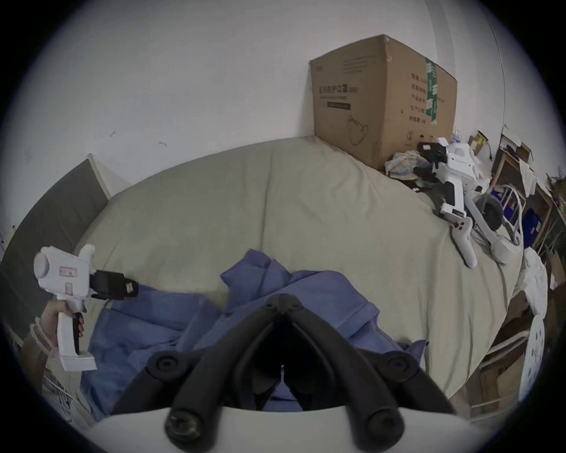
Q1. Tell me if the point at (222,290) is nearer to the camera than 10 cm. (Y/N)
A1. N

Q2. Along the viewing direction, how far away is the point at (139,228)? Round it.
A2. approx. 39 cm

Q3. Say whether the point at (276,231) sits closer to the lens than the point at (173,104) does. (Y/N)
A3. Y

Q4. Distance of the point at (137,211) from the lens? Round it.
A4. approx. 48 cm

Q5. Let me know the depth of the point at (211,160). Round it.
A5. approx. 76 cm

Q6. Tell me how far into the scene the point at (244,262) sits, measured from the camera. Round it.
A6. approx. 27 cm

